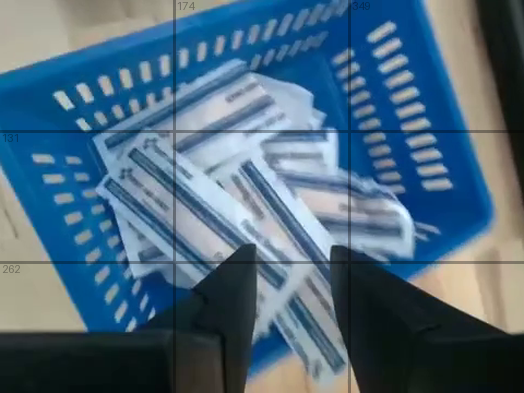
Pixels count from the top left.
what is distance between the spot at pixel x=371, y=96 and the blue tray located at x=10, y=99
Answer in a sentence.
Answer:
I get 5.8 in.
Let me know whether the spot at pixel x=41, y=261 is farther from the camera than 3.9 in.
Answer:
Yes.
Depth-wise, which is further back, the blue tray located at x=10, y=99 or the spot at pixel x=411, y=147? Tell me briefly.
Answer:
The spot at pixel x=411, y=147, by depth.
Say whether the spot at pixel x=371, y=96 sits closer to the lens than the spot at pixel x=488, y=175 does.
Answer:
Yes.
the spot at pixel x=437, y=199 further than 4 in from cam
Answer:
Yes.
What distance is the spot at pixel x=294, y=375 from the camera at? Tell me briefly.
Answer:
About 7.1 in.
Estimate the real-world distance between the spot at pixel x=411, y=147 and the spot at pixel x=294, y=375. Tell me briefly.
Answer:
About 5.0 in, straight-line.
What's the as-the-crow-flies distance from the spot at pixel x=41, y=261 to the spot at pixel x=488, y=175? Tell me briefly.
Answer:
Close to 9.8 in.
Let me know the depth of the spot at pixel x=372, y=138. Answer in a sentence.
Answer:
It's about 7.2 in away.
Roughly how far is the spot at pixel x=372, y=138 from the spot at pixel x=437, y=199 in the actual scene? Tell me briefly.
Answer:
Around 1.7 in.
